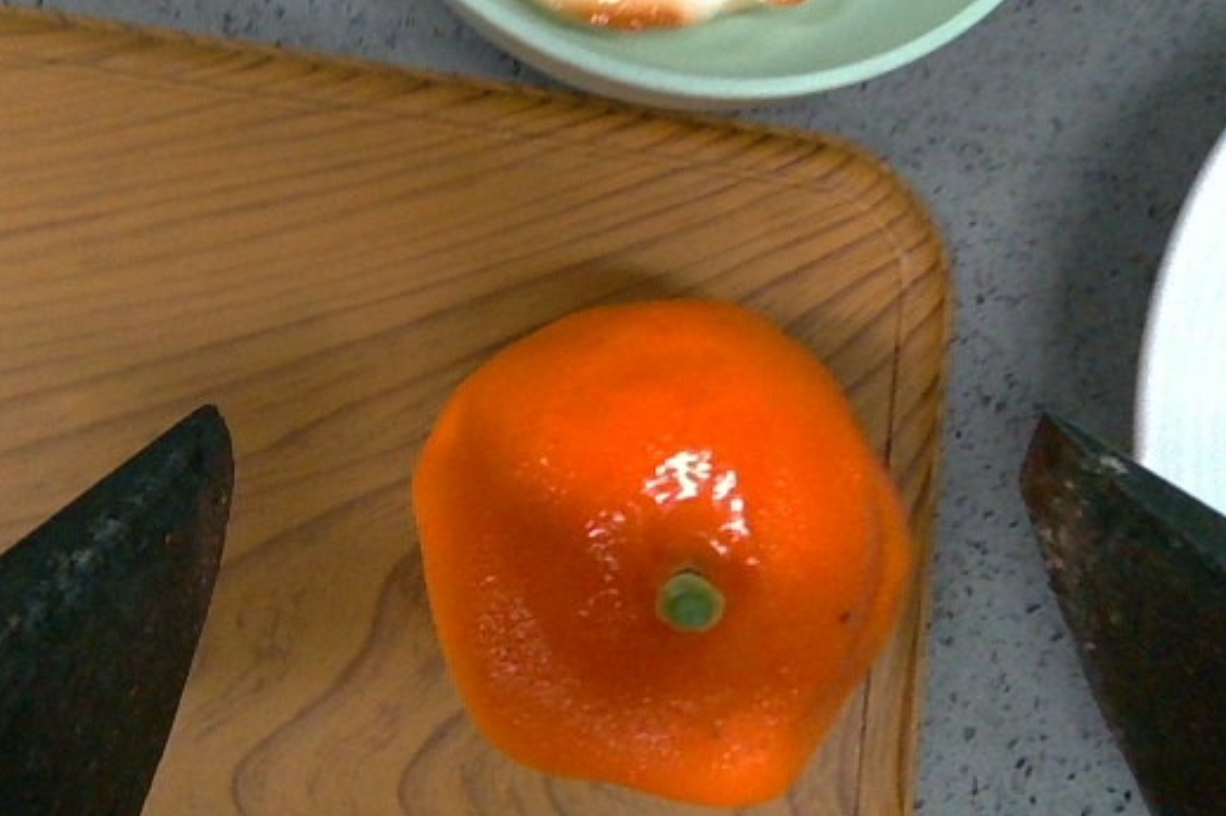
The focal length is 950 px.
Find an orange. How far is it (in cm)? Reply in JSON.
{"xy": [666, 549], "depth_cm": 12.0}
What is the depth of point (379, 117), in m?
0.18
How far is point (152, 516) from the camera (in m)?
0.08
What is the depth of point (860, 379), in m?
0.18
